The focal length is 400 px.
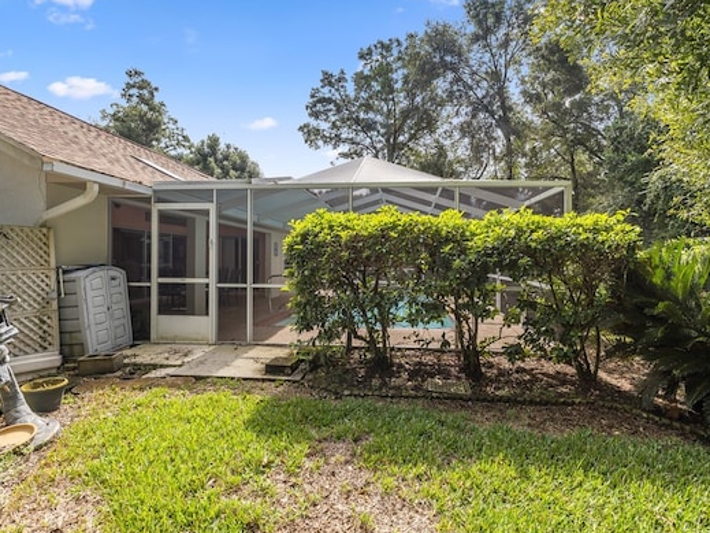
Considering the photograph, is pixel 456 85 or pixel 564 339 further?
pixel 456 85

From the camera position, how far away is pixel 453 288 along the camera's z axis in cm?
493

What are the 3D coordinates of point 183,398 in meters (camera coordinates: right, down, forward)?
(-2.03, 1.57, 4.94)

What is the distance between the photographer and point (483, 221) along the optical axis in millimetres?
5114

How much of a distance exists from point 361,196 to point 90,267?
4.79 meters

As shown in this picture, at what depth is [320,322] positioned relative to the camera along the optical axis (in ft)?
17.6

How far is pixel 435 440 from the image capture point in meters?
3.64

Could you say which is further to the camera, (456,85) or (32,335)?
(456,85)

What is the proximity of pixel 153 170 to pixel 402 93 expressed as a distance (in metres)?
18.7

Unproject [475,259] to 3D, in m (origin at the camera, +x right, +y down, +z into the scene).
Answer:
(1.45, -0.08, 4.75)

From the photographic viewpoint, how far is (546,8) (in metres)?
6.03

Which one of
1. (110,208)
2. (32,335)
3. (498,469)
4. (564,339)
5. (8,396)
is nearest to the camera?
(498,469)

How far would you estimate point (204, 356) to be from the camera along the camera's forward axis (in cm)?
689

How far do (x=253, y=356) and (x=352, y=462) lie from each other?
153 inches

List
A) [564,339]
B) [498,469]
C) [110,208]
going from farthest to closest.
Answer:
[110,208] → [564,339] → [498,469]

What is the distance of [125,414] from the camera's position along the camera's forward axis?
4.45 m

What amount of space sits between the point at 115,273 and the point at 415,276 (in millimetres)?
5647

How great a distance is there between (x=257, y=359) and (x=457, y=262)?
12.3ft

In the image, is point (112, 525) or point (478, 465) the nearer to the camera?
point (112, 525)

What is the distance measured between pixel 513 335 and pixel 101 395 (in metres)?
5.67

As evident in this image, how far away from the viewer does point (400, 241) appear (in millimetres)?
4994

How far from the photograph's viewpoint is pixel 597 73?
649cm

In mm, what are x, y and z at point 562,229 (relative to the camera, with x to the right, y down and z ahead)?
(2446, -433, 4598)
